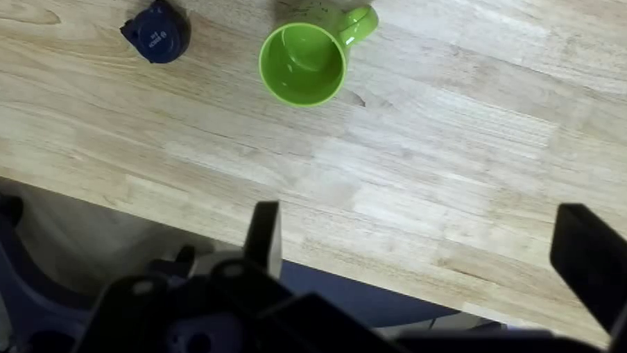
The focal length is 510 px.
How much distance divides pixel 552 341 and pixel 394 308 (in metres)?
1.212

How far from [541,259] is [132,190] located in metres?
0.576

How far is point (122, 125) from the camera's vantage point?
670 millimetres

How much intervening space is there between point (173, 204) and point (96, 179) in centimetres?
11.3

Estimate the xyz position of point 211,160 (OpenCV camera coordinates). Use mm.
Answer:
(-135, -22, 681)

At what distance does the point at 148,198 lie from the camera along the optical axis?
2.407ft

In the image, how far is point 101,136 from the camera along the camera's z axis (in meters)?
0.685

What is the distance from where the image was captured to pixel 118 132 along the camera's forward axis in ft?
2.221

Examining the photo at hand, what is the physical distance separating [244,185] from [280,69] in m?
0.213

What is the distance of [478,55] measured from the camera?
55.1 cm

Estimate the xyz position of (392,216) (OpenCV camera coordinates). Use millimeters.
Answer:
(107, 54, 689)

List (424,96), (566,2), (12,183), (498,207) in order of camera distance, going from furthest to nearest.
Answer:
(12,183) → (498,207) → (424,96) → (566,2)

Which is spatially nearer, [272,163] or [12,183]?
[272,163]

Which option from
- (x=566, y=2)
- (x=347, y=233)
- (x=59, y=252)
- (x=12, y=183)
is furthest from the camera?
(x=59, y=252)

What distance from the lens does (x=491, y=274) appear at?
2.363 feet

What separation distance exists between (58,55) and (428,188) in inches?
19.28

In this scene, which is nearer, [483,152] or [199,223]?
[483,152]

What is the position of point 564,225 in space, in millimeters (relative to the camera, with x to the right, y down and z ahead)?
(75, 15, 151)

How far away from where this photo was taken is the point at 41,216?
5.906 ft

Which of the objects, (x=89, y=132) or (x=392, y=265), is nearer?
(x=89, y=132)

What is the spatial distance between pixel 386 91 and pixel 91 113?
0.383 m

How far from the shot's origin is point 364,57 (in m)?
0.571

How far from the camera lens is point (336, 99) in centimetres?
60.4
